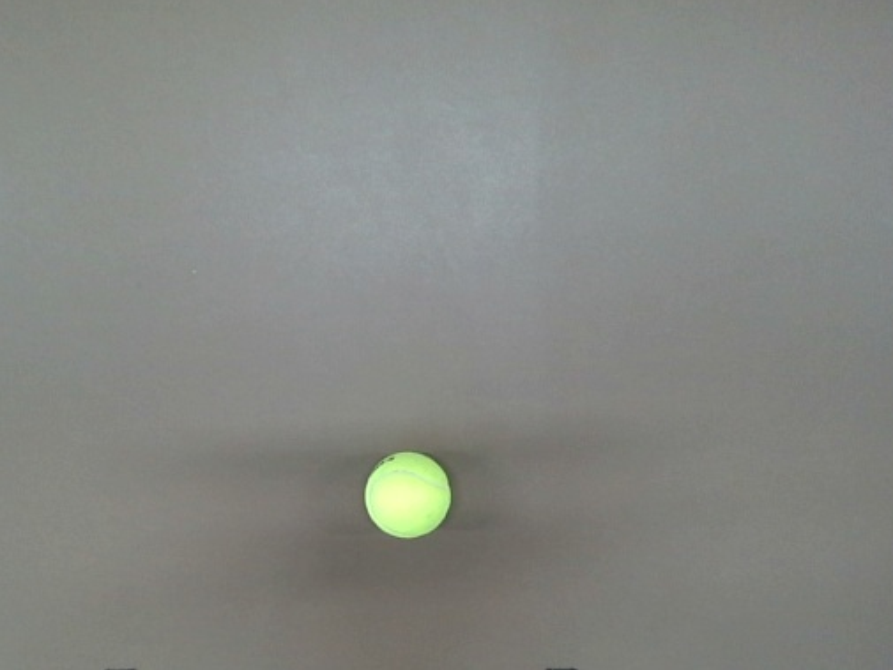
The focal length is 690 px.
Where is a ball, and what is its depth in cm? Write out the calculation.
Position in the image: (407, 487)
Opposite edges: (407, 451), (407, 538)
Span in pixels = 538 - 451 = 87 px
Real span ≈ 6.5 cm
Depth = focal length * real span / span in pixels = 690 * 6.5 / 87 = 51.6 cm
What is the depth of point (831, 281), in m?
0.508
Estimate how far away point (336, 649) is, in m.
0.594
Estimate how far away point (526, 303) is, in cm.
52.3
